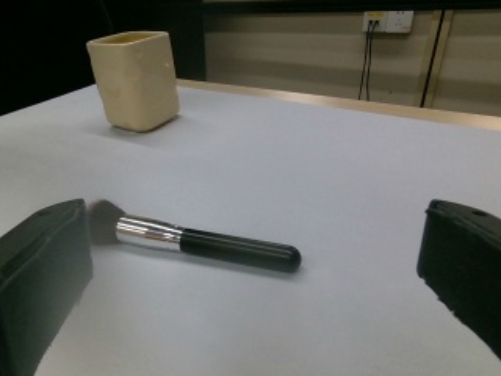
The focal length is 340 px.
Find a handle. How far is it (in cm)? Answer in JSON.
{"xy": [266, 254], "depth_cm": 21.5}
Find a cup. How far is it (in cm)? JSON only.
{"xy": [130, 55], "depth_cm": 38.1}
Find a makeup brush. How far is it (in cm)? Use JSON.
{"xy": [116, 226], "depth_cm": 24.8}
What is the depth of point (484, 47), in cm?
116.7
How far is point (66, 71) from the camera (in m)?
0.929
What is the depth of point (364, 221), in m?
0.251
